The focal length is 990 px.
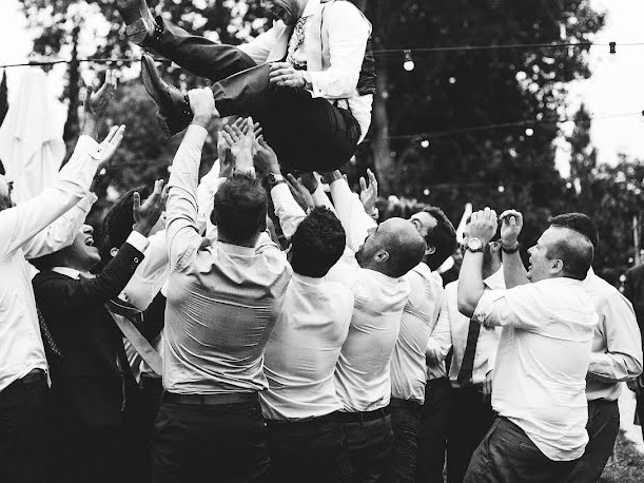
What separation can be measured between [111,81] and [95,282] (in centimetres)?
99

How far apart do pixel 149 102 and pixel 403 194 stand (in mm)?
6454

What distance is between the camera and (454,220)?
24.5m

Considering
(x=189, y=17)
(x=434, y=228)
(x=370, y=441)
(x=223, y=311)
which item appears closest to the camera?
(x=223, y=311)

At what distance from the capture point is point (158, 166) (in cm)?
2405

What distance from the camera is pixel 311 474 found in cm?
452

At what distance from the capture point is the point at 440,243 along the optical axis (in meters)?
6.25

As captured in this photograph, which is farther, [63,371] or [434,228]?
[434,228]

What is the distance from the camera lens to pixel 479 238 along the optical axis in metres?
5.16

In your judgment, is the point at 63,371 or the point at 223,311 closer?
the point at 223,311

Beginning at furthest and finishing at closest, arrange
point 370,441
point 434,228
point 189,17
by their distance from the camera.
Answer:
point 189,17 > point 434,228 > point 370,441

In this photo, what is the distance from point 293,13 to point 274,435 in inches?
86.0

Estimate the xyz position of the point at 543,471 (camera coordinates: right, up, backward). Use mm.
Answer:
(1073, -1117, -4840)

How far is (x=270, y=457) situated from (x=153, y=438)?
0.55 meters

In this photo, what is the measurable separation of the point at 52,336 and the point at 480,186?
819 inches

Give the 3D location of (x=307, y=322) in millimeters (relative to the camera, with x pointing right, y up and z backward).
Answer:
(-68, -367, -4495)

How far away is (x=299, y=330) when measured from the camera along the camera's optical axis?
451cm

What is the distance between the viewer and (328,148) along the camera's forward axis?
5094 millimetres

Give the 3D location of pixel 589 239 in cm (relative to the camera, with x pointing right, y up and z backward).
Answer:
(143, 1, -530)

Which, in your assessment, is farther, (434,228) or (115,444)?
(434,228)

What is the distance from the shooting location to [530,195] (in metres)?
25.7

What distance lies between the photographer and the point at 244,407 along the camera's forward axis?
418cm

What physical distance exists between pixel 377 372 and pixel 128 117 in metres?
19.7
